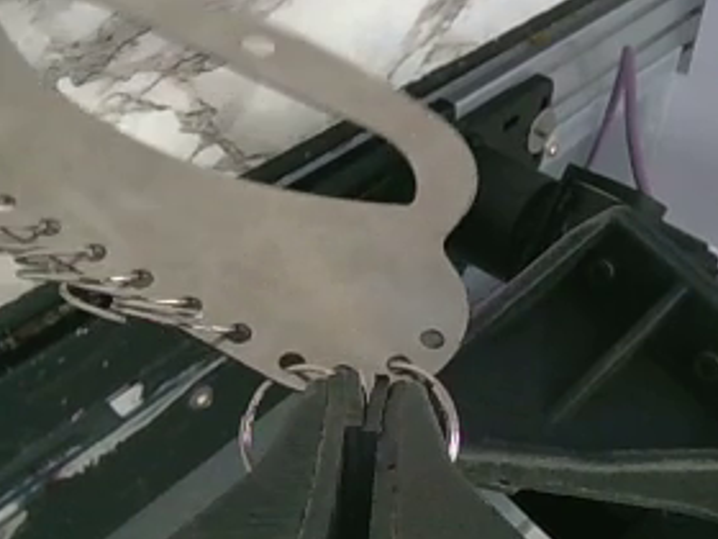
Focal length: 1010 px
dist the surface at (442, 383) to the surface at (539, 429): 2.3 centimeters.
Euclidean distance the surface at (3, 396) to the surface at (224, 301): 25.1 centimeters.
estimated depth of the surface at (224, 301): 16.8 centimeters.
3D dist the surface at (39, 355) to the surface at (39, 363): 0.3 centimeters.
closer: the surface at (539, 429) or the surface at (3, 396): The surface at (539, 429).
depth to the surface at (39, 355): 39.5 centimeters.
